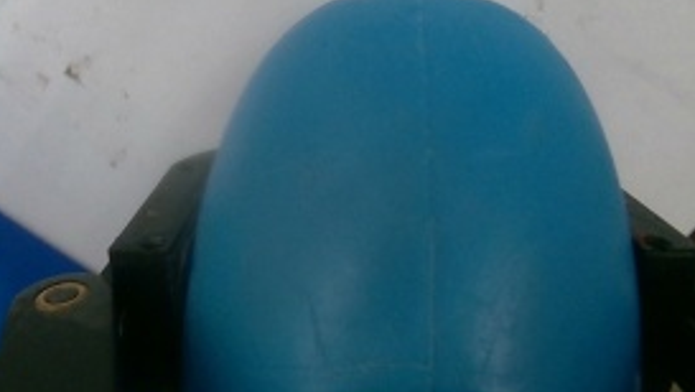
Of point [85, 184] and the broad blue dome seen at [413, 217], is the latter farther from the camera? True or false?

False.

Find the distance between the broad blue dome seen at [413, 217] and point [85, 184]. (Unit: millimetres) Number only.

213

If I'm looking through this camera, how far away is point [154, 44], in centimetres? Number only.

22.4

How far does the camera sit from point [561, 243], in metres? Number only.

0.073

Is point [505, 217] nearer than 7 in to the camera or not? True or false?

True.

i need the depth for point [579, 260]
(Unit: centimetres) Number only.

7.4

